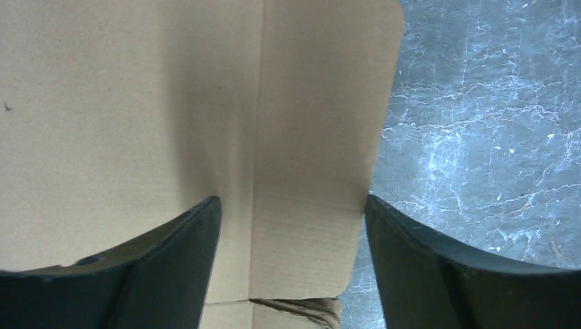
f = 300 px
Aligning the TCP with the cardboard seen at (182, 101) requires a shift to the left.
In the pointing direction, the distance still to close between the jaws and the cardboard is 3 cm.
